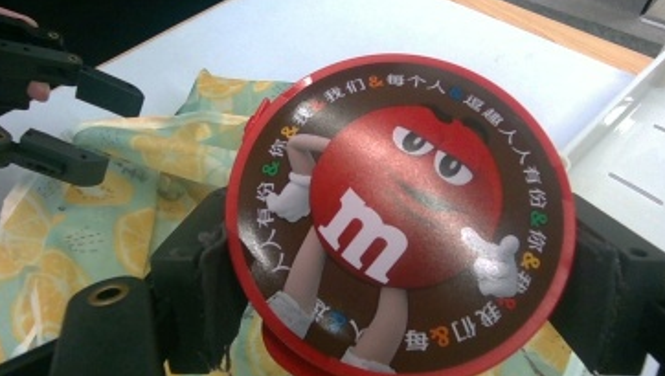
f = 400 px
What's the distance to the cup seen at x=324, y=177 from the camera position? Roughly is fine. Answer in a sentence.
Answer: This photo doesn't show any cup.
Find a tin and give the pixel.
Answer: x=399, y=217
